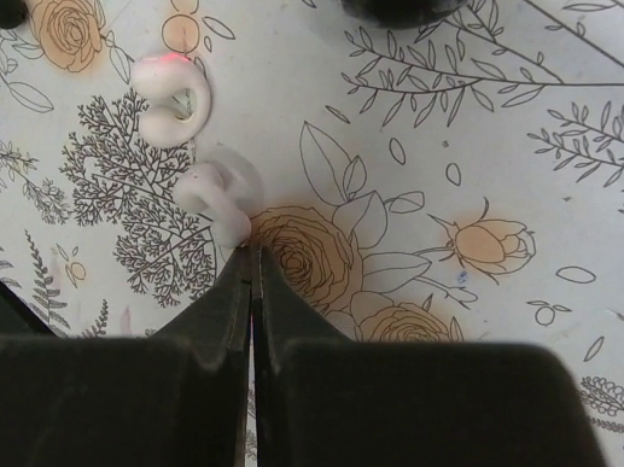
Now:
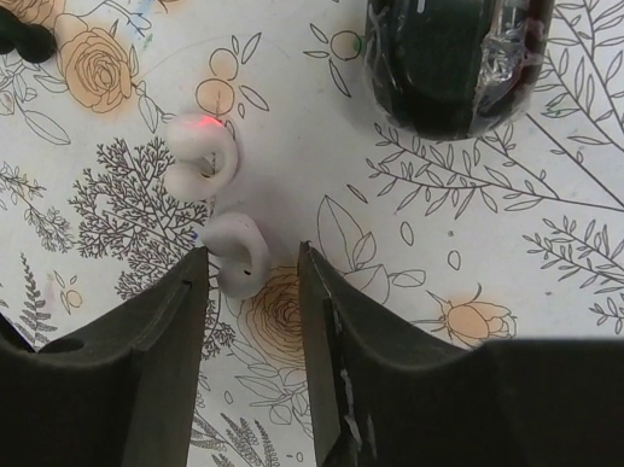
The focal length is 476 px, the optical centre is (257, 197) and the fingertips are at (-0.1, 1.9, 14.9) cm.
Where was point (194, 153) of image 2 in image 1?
[162, 92]
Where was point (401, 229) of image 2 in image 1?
[390, 147]
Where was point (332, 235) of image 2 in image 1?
[318, 165]
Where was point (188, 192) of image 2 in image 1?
[165, 138]
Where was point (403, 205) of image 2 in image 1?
[389, 119]
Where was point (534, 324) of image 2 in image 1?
[555, 237]
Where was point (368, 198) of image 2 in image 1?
[350, 117]
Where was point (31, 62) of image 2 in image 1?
[5, 28]
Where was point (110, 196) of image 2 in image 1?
[96, 157]
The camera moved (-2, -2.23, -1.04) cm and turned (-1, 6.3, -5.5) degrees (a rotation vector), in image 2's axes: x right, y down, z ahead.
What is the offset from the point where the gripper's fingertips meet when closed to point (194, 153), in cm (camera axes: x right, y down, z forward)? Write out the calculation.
Match in image 1: (162, 92)
Lens distortion: small
Without the rotation = (162, 92) rotated by (1, -6.3, 5.5) degrees = (117, 69)
Disparity in y = 69 - 153 = -84 px
Pixels from centre = 69 - 197 = -128 px
Depth = (focal length × move down - pixels from centre × move ahead) / disparity = (476 × (-2.23) - (-128) × (-1.04)) / (-84) = (-1061.48 - 133.12) / (-84) = -1194.6 / (-84) = 14.2 cm
Right of the camera = (x - centre x) × depth / focal length = (194 - 257) × 14.2 / 476 = -1.9 cm
Down from the camera = (y - centre y) × depth / focal length = (153 - 197) × 14.2 / 476 = -1.3 cm
Offset = (right, down, depth) - fingertips = (-1.9, -1.3, 14.2) - (-0.1, 1.9, 14.9) = (-1.8, -3.2, -0.7) cm
Between the fingers? no
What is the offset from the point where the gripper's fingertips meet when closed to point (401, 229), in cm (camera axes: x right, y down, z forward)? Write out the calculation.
Match in image 1: (390, 147)
Lens distortion: small
Without the rotation = (390, 147) rotated by (1, -6.3, 5.5) degrees = (340, 150)
Disparity in y = 150 - 229 = -79 px
Pixels from centre = 150 - 197 = -47 px
Depth = (focal length × move down - pixels from centre × move ahead) / disparity = (476 × (-2.23) - (-47) × (-1.04)) / (-79) = (-1061.48 - 48.88) / (-79) = -1110.36 / (-79) = 14.1 cm
Right of the camera = (x - centre x) × depth / focal length = (401 - 257) × 14.1 / 476 = 4.3 cm
Down from the camera = (y - centre y) × depth / focal length = (229 - 197) × 14.1 / 476 = 0.9 cm
Offset = (right, down, depth) - fingertips = (4.3, 0.9, 14.1) - (-0.1, 1.9, 14.9) = (4.4, -1.0, -0.8) cm
Between the fingers? maybe
